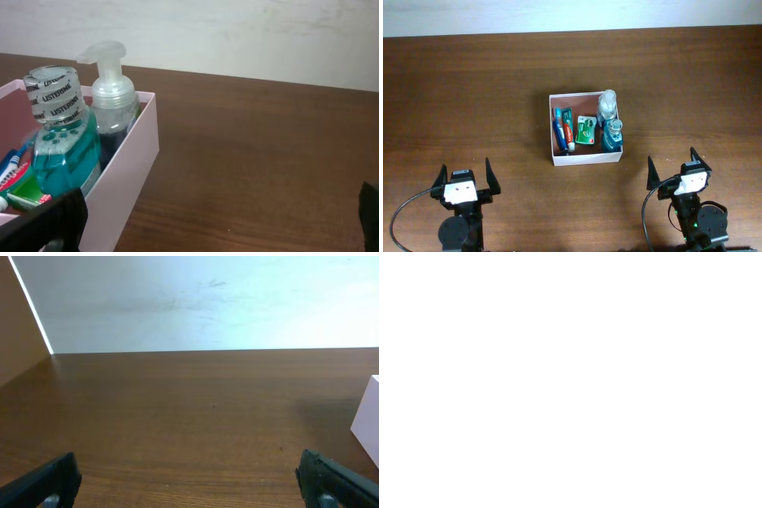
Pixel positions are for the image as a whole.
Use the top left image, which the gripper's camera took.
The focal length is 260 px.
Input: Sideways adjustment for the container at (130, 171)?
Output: left 8.5 cm
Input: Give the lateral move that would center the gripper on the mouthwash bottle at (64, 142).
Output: left 9.8 cm
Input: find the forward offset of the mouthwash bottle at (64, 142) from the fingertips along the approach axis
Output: 7.4 cm
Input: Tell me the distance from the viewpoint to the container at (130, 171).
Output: 27.2 cm
